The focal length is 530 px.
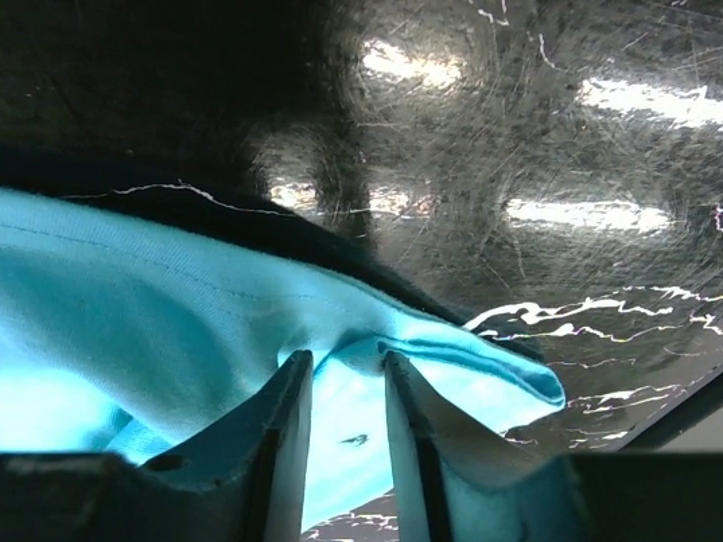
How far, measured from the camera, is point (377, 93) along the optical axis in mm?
100

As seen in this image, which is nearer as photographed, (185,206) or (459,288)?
(185,206)

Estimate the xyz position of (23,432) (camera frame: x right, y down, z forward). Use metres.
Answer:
(-0.099, 0.047, 0.149)

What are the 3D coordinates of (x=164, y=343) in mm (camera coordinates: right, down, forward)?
(-46, 17, 122)

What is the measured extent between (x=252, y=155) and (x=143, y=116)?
21 millimetres

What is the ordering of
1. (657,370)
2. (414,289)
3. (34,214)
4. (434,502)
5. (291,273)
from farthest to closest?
(657,370) → (414,289) → (291,273) → (34,214) → (434,502)

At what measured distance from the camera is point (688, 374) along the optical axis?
9.20 inches

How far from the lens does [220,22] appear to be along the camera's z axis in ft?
0.278

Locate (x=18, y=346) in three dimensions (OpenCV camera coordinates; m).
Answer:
(-0.074, 0.016, 0.111)

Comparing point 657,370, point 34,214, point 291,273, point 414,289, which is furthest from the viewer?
point 657,370

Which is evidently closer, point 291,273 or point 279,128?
point 279,128

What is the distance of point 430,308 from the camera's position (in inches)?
6.08

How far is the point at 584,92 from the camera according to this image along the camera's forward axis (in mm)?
109

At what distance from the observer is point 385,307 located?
0.461 feet

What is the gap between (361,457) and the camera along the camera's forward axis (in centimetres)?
21.3

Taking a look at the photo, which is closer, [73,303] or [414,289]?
[73,303]

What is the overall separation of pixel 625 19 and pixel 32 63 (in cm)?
10.3

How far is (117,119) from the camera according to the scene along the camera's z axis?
9.3 cm

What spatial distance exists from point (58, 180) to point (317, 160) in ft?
0.162

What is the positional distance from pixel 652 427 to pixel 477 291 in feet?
0.666

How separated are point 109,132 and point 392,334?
3.48 inches

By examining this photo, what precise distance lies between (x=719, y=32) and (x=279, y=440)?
0.373 feet

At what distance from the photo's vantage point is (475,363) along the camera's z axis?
16.8 centimetres
